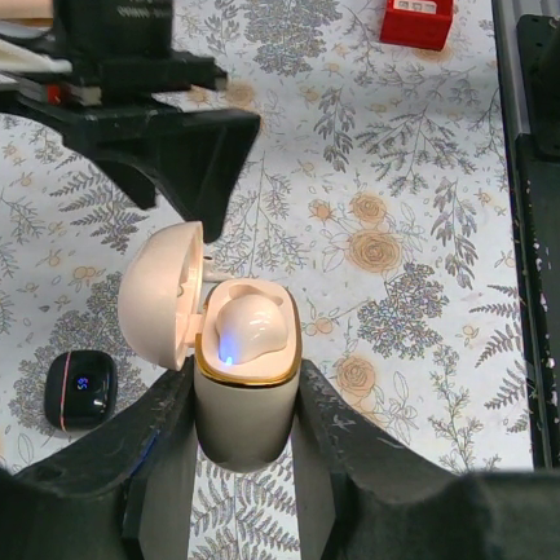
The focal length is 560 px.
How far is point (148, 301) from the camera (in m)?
0.11
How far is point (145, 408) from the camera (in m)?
0.10
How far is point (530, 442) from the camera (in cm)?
35.6
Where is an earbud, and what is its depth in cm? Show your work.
Pixel: (251, 327)
Opposite edges: (219, 338), (282, 314)
Apparent span = sqrt((282 - 219)^2 + (338 - 314)^2) = 67 px
Real span: about 1.4 cm
Depth = focal length * real span / apparent span = 560 * 1.4 / 67 = 11.7 cm
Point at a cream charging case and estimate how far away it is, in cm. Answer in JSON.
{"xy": [247, 389], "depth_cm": 10.8}
